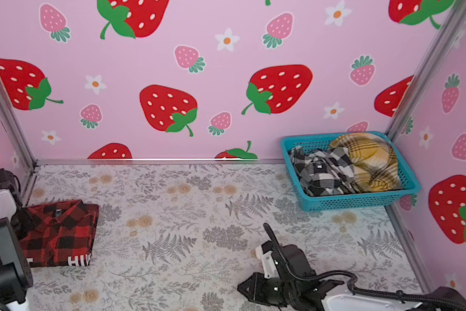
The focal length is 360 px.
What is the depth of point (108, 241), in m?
1.04
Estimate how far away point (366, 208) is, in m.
1.11
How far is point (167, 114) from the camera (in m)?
1.13
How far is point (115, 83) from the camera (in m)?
1.05
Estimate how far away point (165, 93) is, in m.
1.08
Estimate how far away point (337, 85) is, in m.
1.06
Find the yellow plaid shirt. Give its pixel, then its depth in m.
(374, 165), 1.086 m
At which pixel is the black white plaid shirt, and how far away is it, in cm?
(320, 172), 106.4 cm
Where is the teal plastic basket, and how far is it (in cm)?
(339, 170), 109.0 cm
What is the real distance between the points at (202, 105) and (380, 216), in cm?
63.6
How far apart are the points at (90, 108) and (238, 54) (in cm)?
46.7
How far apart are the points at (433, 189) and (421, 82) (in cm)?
29.8
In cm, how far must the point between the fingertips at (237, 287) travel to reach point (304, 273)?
22.6
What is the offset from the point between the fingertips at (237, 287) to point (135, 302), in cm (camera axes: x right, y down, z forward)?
-25.7, 4.2, 1.4
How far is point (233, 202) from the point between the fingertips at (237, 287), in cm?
30.1
